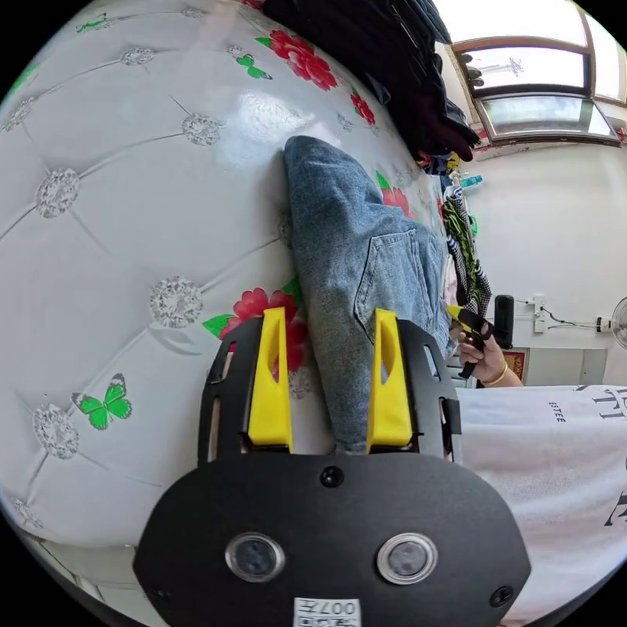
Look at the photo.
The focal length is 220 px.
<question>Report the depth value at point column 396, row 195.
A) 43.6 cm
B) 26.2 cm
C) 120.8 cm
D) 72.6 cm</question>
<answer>A) 43.6 cm</answer>
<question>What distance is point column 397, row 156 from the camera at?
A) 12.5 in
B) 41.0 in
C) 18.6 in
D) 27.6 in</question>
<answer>C) 18.6 in</answer>
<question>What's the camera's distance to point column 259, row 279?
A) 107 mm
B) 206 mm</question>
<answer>B) 206 mm</answer>
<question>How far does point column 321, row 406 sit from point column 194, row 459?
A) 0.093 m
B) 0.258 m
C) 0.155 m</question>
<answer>C) 0.155 m</answer>
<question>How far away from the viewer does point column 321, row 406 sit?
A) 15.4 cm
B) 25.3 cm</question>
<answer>B) 25.3 cm</answer>
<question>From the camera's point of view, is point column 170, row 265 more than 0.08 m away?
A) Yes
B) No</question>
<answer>A) Yes</answer>
